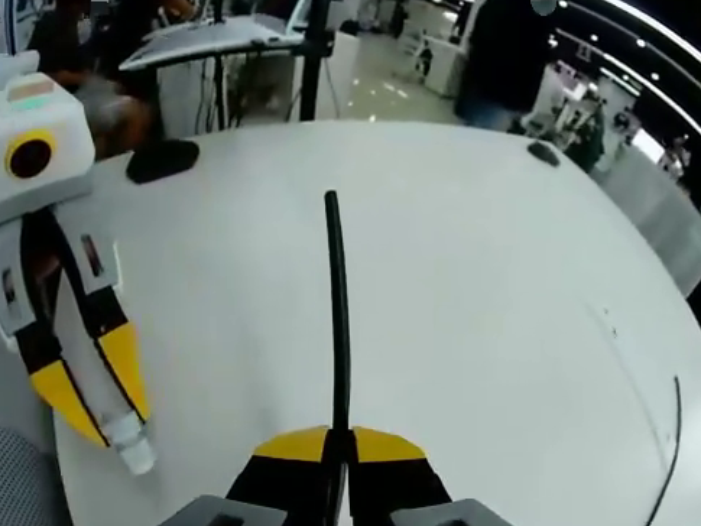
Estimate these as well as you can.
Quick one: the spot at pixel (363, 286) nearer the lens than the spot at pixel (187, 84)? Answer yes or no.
Yes
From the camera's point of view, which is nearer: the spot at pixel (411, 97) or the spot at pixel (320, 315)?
The spot at pixel (320, 315)
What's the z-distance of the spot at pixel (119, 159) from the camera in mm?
333 millimeters
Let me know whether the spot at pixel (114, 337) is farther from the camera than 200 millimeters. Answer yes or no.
No
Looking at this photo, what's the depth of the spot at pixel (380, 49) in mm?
4222 millimeters
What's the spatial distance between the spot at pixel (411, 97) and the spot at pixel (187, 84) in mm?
2593 millimeters
